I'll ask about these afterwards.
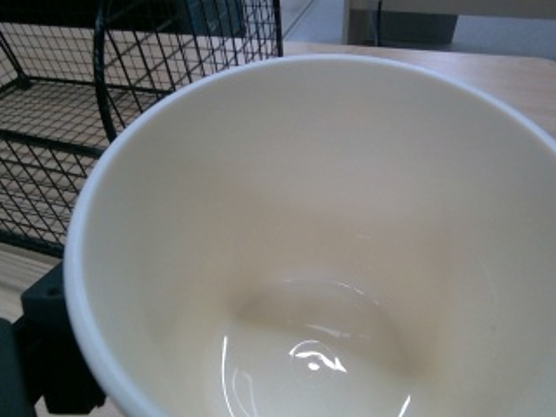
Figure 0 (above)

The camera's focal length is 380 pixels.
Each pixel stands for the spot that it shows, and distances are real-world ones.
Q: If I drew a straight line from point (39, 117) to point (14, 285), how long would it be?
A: 22.3 centimeters
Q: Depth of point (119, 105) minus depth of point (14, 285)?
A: 15.0 centimeters
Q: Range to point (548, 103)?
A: 32.6 centimeters
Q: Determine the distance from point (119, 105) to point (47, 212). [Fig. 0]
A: 15.2 centimeters
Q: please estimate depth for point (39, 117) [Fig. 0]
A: 39.1 centimeters
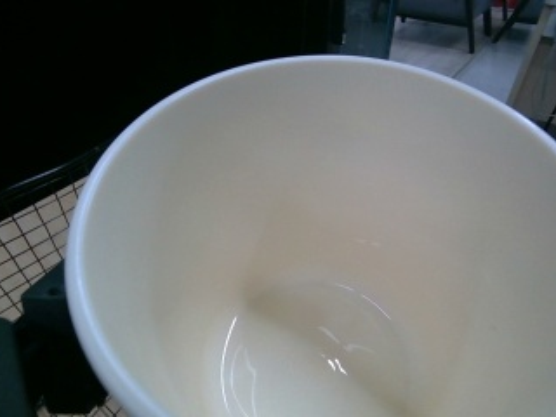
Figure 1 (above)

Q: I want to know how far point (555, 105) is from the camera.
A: 119.1 centimeters
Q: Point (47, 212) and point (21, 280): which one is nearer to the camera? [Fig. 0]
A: point (21, 280)
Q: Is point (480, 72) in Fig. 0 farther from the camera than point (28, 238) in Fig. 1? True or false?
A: false
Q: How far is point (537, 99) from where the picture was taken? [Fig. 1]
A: 121.5 centimeters
